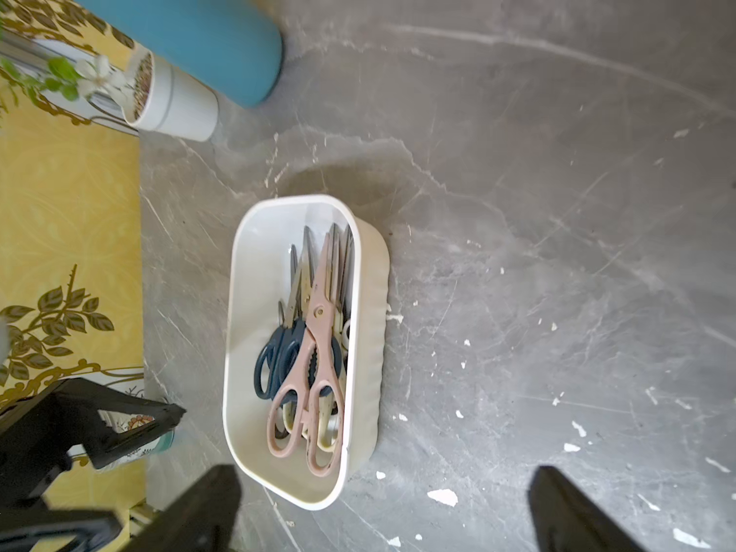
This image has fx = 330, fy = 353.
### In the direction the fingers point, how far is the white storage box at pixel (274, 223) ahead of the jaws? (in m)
approx. 0.271 m

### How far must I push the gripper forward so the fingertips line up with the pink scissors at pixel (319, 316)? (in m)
approx. 0.201 m

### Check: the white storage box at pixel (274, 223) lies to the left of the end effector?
yes

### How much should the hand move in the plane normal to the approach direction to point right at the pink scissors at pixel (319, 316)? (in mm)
left 55 mm / down 65 mm

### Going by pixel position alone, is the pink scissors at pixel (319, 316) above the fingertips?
yes

